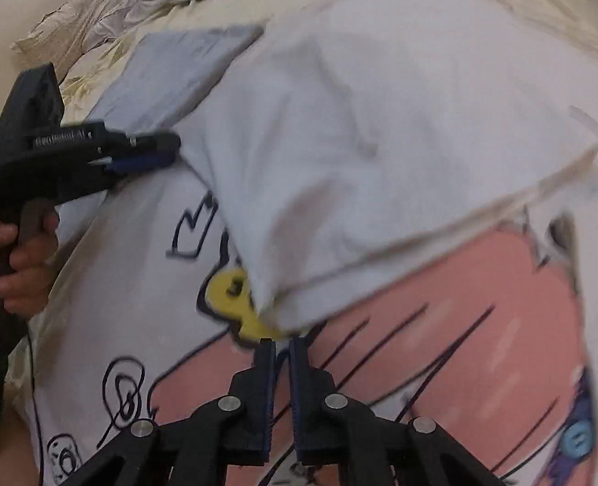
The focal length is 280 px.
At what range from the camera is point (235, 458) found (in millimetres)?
56

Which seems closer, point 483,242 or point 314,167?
point 483,242

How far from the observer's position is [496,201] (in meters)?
0.113

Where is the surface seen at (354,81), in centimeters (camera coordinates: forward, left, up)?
(15.8, -3.6, 10.3)

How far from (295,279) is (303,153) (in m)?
0.070

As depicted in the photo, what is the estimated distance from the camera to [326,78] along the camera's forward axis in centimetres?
16.9

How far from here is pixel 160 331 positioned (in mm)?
149

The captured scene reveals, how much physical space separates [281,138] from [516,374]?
0.172 meters

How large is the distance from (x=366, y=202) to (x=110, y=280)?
189mm

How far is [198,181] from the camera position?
0.186 meters

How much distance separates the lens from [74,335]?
0.577 ft

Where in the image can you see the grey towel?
[182,76]

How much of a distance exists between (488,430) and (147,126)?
349mm

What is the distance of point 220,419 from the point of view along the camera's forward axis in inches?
2.40

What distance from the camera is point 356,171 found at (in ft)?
0.456

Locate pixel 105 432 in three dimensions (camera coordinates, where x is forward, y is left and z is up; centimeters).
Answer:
(13.3, 13.8, -13.1)

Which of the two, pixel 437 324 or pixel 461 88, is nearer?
pixel 437 324

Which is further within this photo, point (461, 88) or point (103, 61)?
point (103, 61)
